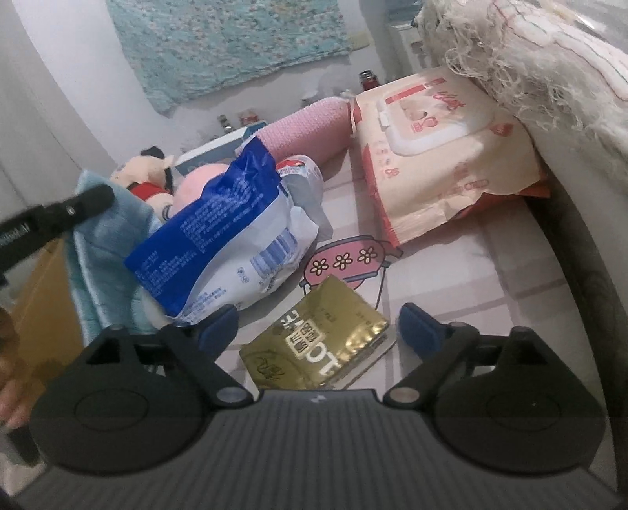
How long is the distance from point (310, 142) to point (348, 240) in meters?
0.093

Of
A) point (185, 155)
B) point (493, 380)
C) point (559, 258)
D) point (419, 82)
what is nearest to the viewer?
point (493, 380)

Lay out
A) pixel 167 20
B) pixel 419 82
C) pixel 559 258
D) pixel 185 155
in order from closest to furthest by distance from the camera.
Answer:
pixel 559 258, pixel 419 82, pixel 185 155, pixel 167 20

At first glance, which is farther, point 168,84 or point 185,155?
point 168,84

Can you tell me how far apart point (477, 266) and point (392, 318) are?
0.193ft

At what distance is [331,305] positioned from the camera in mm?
143

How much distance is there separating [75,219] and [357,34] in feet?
5.313

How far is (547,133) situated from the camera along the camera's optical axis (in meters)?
0.106

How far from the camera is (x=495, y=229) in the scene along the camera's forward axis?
16.2cm

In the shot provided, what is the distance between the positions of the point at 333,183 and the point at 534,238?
0.176 m

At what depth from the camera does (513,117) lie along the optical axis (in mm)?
136

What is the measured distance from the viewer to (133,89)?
4.459ft

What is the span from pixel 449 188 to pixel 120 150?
1.792m

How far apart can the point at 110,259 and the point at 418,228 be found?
0.187 meters

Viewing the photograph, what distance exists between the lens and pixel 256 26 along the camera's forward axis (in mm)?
1200

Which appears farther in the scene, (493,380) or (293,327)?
(293,327)

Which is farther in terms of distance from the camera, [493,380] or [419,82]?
[419,82]

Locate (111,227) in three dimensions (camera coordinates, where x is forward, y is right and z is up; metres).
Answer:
(0.143, -0.125, 0.013)

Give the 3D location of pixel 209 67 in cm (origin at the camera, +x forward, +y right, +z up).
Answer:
(136.9, -63.9, 104.8)

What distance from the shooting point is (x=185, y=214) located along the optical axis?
0.512ft

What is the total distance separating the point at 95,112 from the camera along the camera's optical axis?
114.7cm

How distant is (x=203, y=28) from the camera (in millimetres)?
1173

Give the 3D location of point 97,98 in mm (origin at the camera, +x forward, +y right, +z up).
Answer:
(1143, -1275, 860)
